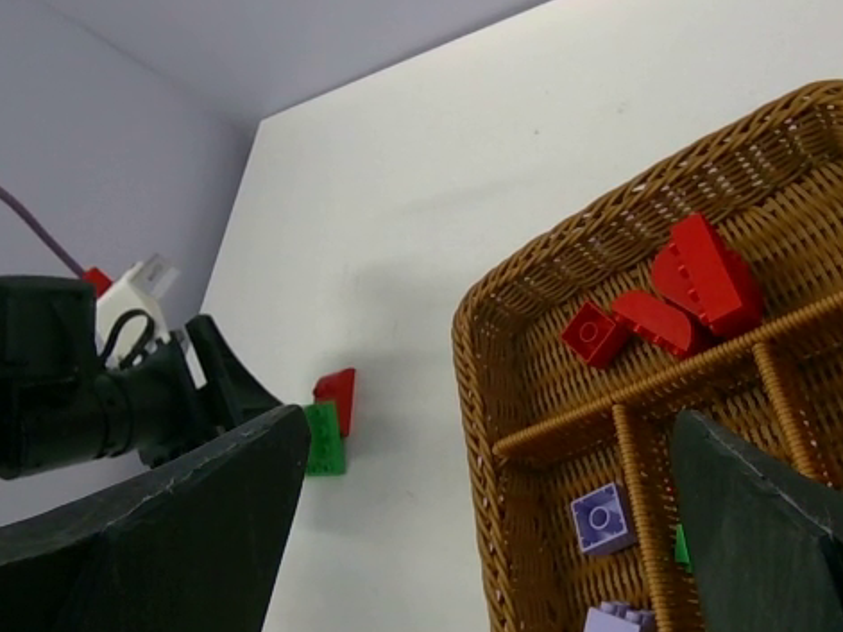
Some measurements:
Q1. Relative position in the image: is the green lego at pixel [328, 457] right or left of the red lego at pixel [591, 332]?
A1. Left.

Q2. In terms of width, is the red lego at pixel [591, 332] larger than 3 in?
A2. Nope.

Q3. To get the red lego at pixel [591, 332] to the green lego at pixel [328, 457], which way does it have to go in the frame: down or up?
A3. Down.

